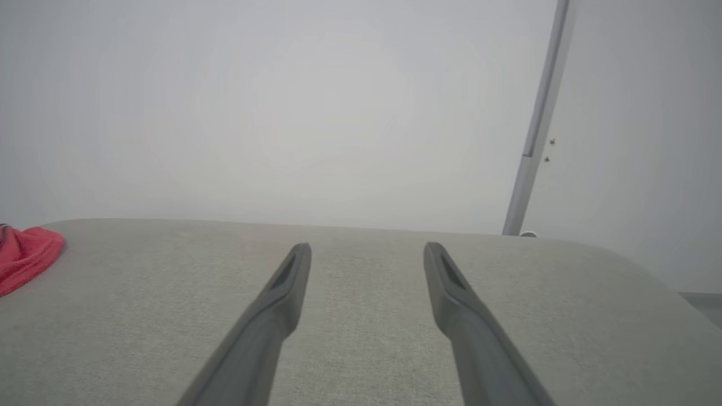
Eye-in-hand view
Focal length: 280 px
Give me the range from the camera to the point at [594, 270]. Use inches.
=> 14.6 in
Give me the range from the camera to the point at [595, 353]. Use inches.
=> 9.8 in
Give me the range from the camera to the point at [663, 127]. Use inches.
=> 22.1 in
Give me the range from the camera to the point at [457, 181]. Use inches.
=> 24.2 in
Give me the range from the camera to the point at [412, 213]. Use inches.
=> 25.6 in
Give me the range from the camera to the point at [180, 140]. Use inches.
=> 24.1 in
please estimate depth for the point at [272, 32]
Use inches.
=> 20.5 in
